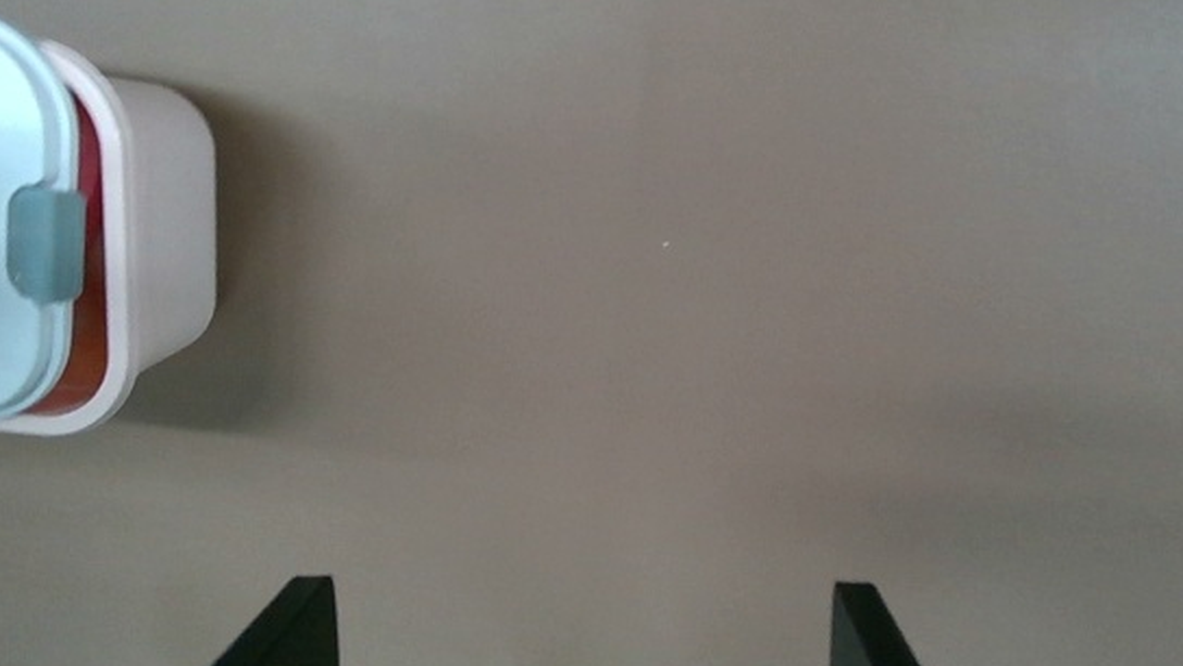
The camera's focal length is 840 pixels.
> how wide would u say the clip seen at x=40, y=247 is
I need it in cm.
roughly 4.3 cm
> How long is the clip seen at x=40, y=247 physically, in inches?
roughly 2.6 in
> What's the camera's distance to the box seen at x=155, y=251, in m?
roughly 0.526 m
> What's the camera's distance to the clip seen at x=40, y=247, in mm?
roughly 464 mm
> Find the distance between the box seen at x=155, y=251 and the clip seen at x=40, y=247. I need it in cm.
roughly 6.9 cm
